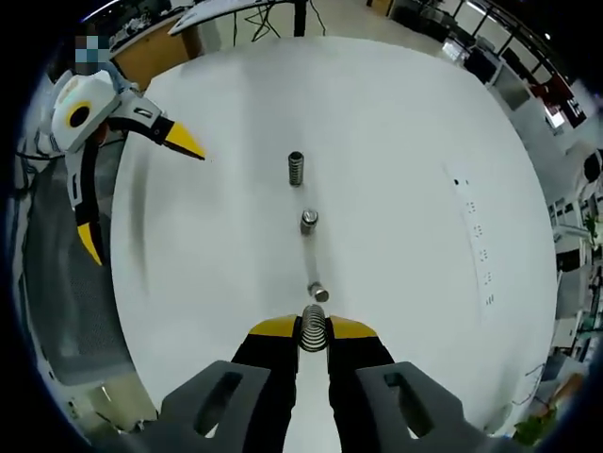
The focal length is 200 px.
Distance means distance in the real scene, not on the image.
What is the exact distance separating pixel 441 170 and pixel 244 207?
0.992 feet

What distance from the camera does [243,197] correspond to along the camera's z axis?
0.228 meters

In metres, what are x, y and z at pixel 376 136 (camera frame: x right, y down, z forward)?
(0.100, -0.141, 0.265)

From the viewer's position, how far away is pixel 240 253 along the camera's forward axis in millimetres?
214

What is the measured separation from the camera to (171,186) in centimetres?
22.4

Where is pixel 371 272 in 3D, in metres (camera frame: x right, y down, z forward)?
(0.072, 0.048, 0.221)

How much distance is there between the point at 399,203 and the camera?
0.797 ft

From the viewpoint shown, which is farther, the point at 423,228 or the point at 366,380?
the point at 423,228

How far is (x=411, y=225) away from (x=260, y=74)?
370 millimetres

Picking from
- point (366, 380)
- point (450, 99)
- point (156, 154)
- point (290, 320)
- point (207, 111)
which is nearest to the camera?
point (366, 380)

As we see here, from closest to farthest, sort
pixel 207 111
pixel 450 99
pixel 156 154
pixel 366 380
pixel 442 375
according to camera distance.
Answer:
pixel 366 380, pixel 442 375, pixel 156 154, pixel 207 111, pixel 450 99

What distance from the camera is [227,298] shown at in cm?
20.2

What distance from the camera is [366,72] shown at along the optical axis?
0.308 meters

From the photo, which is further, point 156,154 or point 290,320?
point 156,154

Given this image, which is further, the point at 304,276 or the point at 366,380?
the point at 304,276

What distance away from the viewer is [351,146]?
10.08 inches

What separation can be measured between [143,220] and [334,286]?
27.4cm

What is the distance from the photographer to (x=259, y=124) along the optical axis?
0.254 meters

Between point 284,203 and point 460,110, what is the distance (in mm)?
489

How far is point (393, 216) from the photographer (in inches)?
9.37

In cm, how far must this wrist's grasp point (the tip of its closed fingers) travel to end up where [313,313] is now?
0.9

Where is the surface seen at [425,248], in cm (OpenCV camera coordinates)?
(15.3, 2.4, 23.3)

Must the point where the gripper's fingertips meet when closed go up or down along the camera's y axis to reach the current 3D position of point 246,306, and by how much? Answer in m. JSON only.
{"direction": "down", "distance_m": 0.022}

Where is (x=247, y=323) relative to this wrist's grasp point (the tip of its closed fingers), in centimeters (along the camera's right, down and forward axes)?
(-7.3, 4.1, 7.2)

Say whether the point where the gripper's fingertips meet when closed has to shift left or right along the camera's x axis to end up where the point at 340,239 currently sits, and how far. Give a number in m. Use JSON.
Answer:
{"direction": "right", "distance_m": 0.031}

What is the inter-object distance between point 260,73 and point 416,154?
0.319 m

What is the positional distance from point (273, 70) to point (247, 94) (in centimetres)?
9.0
